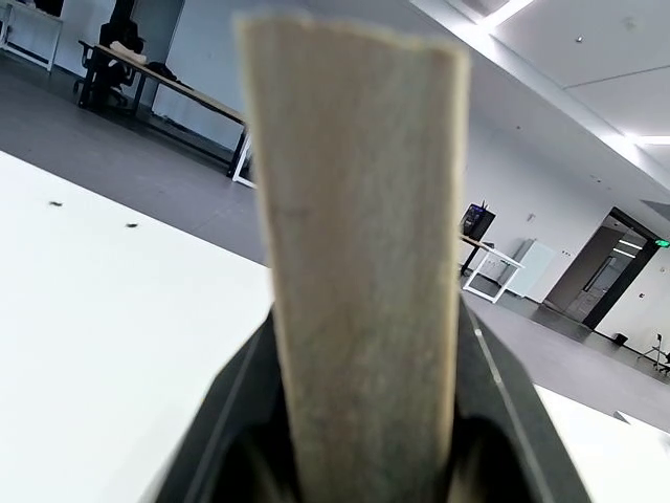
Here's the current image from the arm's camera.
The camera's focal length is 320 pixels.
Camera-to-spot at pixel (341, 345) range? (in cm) about 5.5 cm
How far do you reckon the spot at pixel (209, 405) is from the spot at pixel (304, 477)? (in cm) about 2.3 cm
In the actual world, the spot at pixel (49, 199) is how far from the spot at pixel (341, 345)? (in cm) about 55.6 cm
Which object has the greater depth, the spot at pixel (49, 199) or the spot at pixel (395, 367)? the spot at pixel (49, 199)
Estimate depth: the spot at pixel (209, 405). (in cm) about 5.9 cm
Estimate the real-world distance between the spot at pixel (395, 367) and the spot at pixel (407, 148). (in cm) about 3.6 cm
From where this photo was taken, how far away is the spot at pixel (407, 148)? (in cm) about 4.7 cm
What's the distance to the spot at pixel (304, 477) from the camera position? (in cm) about 6.1 cm
